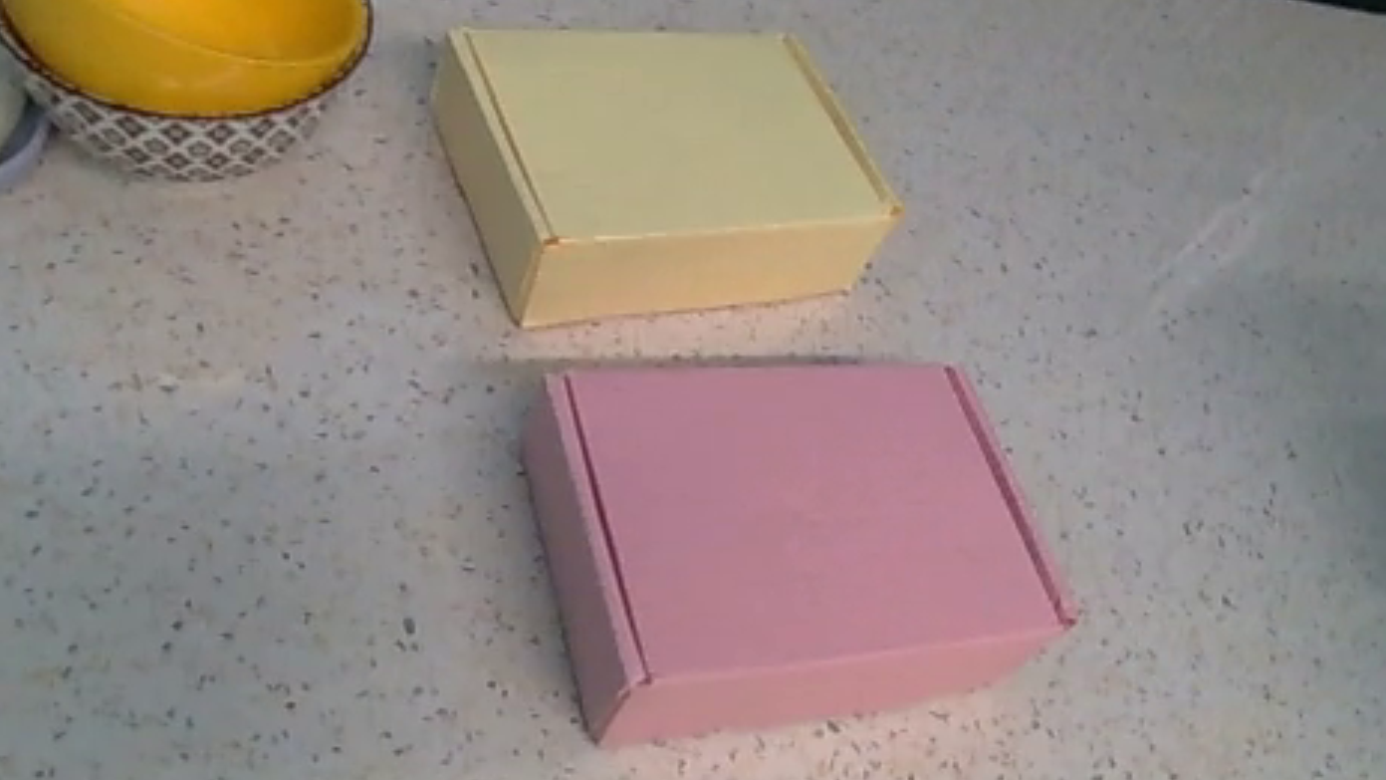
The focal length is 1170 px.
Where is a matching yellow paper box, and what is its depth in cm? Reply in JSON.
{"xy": [661, 168], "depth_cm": 41.2}
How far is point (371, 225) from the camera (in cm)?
41.5
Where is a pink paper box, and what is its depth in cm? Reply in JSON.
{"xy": [802, 539], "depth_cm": 34.7}
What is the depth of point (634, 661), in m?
0.311
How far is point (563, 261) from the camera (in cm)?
38.8
